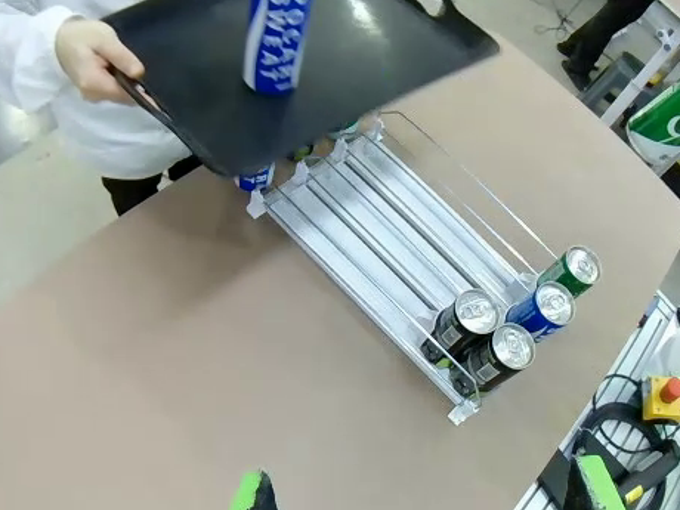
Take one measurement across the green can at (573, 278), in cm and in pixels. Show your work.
Physical size ≈ 4.7 cm
Edges: (557, 260), (584, 290)
Apparent size = √((584 - 557)² + (290 - 260)²) = 40 px
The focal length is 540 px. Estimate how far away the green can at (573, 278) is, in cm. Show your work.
Depth = focal length × physical size / apparent size = 540 × 4.7 / 40 = 63.5 cm
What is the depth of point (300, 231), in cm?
66.3
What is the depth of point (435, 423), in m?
0.63
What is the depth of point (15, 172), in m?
1.48
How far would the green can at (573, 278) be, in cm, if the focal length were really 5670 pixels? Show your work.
Depth = focal length × physical size / apparent size = 5670 × 4.7 / 40 = 666.2 cm
